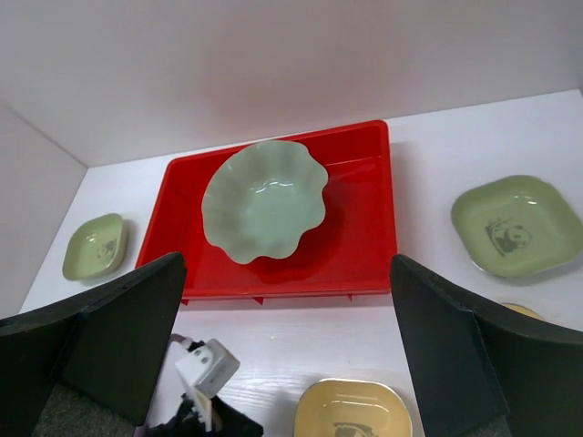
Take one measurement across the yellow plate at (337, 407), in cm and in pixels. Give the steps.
Real size ≈ 13.3 cm
Edge pixels: (298, 408), (405, 408)
Size in pixels = 405 - 298 = 107 px
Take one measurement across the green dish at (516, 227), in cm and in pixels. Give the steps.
Real size ≈ 13.7 cm
Edge pixels: (502, 178), (534, 271)
Size in pixels = √((534 - 502)² + (271 - 178)²) = 98 px
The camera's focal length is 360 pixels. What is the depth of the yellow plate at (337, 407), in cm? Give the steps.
Distance from the camera = focal length · real size / size in pixels = 360 · 13.3 / 107 = 44.7 cm
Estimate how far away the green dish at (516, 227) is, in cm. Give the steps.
Distance from the camera = focal length · real size / size in pixels = 360 · 13.7 / 98 = 50.3 cm
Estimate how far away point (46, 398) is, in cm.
6.9
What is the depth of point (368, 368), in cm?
47.9
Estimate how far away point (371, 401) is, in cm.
45.4
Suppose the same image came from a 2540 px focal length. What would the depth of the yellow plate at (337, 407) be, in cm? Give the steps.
Distance from the camera = focal length · real size / size in pixels = 2540 · 13.3 / 107 = 315.7 cm
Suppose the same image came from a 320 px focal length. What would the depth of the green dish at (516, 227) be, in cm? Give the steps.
Distance from the camera = focal length · real size / size in pixels = 320 · 13.7 / 98 = 44.7 cm
